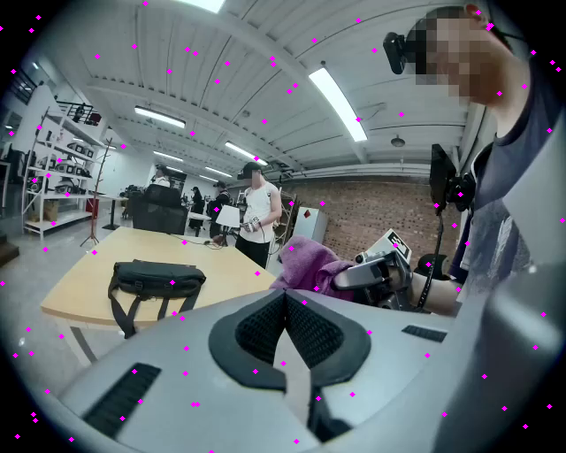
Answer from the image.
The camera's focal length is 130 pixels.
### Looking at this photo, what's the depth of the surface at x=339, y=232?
9.6 feet

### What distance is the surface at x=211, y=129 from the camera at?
9.0 feet

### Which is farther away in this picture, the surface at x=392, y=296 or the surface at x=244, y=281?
The surface at x=244, y=281

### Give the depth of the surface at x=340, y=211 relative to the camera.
9.8 feet

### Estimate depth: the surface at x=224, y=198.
8.5 feet

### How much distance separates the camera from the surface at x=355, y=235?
8.7 feet

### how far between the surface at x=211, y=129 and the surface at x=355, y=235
14.1 feet

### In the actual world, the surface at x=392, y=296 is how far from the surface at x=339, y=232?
9.8 feet

